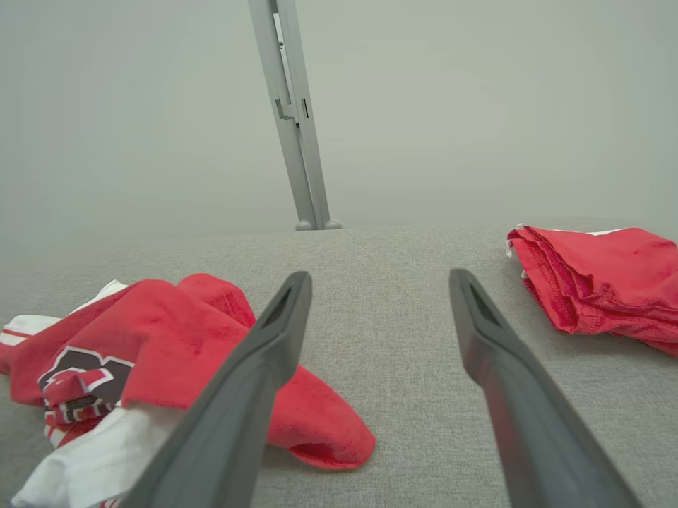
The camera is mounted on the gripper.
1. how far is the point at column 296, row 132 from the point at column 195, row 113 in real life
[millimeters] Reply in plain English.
Close to 211 mm.
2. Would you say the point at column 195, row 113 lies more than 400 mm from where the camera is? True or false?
True
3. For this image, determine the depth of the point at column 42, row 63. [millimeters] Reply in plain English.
It's roughly 717 mm from the lens.
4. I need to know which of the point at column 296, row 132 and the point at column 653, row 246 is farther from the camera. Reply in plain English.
The point at column 296, row 132 lies farther out.
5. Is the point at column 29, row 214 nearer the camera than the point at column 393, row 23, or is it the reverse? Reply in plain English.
It's the point at column 393, row 23.
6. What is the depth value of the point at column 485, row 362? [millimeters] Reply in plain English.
80 mm from the camera.
